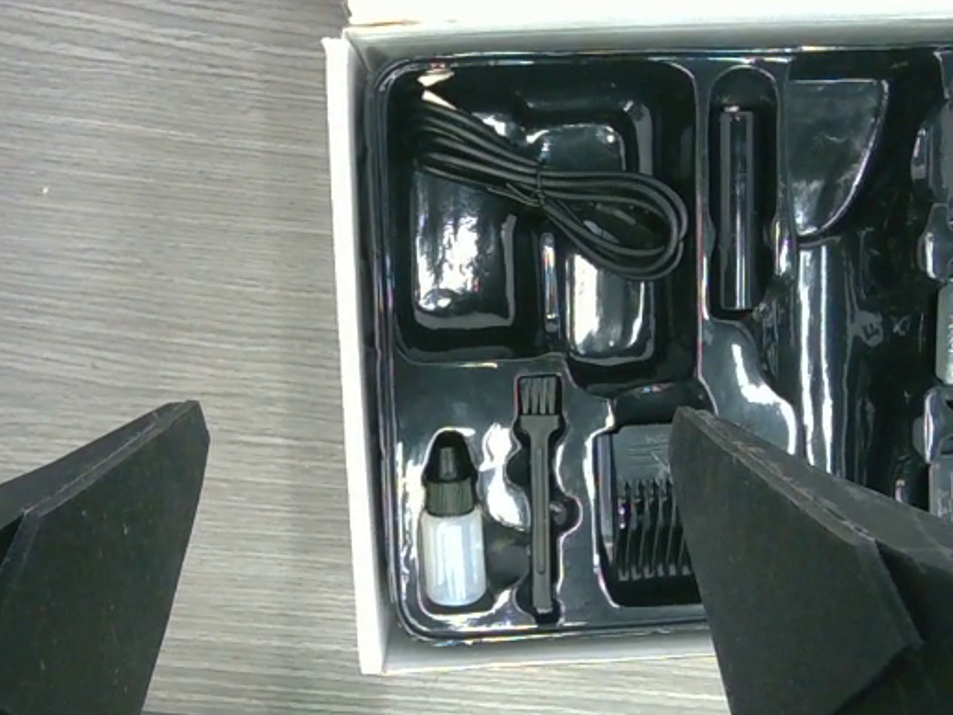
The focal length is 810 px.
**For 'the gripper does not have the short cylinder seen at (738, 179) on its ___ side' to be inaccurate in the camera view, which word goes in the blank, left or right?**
right

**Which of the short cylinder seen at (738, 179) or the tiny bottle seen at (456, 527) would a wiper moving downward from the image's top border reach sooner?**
the short cylinder

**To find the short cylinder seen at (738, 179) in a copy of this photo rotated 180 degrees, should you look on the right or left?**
left

